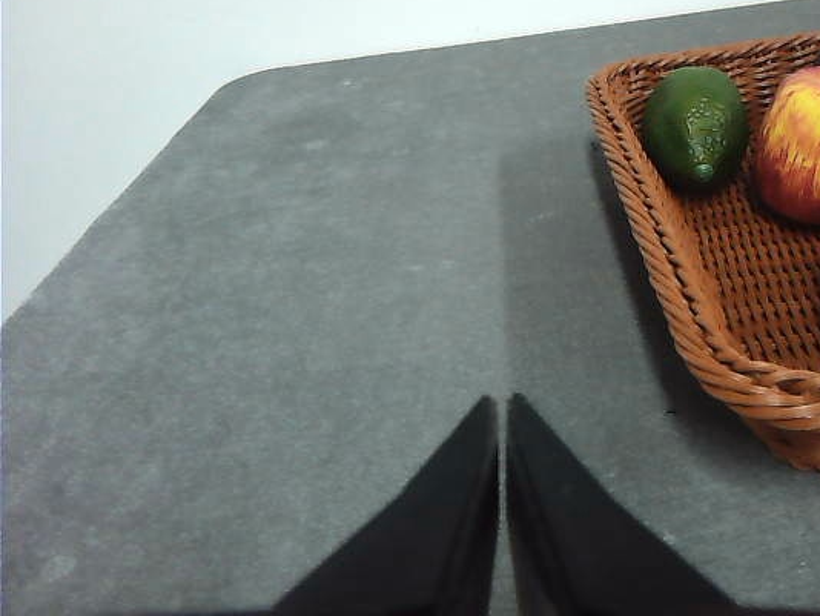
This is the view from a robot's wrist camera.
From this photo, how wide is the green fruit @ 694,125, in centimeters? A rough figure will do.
roughly 5 cm

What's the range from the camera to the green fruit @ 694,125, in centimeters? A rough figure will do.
Maybe 35 cm.

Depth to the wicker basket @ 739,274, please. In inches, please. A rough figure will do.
It's roughly 13 in from the lens.

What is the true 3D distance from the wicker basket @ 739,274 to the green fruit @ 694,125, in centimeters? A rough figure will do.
Somewhere around 8 cm.

